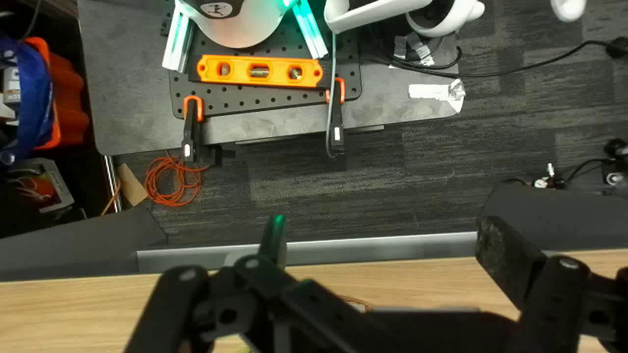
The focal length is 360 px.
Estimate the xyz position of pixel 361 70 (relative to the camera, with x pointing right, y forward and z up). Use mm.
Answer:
(71, 559, 168)

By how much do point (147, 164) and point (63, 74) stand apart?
44.5cm

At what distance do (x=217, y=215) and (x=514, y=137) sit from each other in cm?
125.6

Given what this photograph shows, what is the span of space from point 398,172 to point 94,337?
1190 millimetres

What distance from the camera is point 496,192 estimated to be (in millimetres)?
1452

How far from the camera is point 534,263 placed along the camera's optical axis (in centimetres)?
12.3

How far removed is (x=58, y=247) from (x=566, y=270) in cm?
111.9

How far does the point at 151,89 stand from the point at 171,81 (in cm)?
4.1

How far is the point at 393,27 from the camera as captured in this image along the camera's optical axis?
54.4 cm

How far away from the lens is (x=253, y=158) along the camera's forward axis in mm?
1520

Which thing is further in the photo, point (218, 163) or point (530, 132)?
point (530, 132)

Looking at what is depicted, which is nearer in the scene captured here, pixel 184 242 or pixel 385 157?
pixel 385 157

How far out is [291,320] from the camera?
0.291 feet

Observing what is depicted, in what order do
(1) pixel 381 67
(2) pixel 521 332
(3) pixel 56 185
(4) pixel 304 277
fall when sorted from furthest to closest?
(3) pixel 56 185, (1) pixel 381 67, (4) pixel 304 277, (2) pixel 521 332

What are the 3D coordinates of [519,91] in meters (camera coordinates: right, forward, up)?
(0.795, 1.404, 0.341)

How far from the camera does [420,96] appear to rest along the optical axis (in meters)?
0.555

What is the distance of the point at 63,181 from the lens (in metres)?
1.431

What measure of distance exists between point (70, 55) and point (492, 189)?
5.773 ft

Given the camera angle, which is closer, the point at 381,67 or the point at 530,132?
the point at 381,67

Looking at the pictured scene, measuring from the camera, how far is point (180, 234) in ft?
5.183

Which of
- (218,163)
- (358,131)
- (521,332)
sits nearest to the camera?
(521,332)

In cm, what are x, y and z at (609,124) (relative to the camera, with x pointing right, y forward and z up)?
(112.6, 138.2, 20.7)

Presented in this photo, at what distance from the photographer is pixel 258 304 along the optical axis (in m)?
0.105
